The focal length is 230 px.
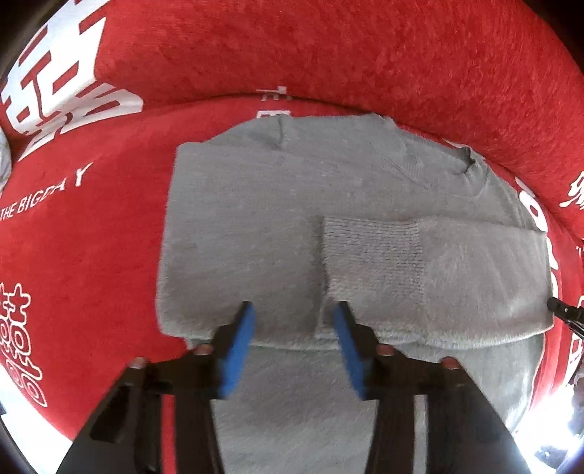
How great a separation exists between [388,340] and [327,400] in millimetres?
57

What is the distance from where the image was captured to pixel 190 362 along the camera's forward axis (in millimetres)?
72

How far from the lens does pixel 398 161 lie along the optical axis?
0.604ft

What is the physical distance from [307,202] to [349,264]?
53 millimetres

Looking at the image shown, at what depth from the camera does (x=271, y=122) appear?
0.180 meters

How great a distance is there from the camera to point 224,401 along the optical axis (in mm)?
117

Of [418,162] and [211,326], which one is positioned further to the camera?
[418,162]

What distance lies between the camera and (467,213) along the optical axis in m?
0.177

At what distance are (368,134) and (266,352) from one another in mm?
205

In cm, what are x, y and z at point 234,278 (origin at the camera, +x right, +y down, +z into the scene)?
(-3.6, 1.9, 13.6)

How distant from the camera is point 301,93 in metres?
0.191

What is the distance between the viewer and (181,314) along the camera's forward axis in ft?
0.394

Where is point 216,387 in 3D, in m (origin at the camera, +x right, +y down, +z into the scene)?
(-0.026, 0.048, 0.063)

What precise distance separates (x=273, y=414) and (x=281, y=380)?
0.026 metres

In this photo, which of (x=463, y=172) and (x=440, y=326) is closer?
(x=440, y=326)

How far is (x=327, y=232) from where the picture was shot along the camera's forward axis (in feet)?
0.500

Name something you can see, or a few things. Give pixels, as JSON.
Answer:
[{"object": "red plush cover", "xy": [91, 255]}]

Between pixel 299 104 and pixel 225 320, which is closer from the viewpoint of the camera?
pixel 225 320
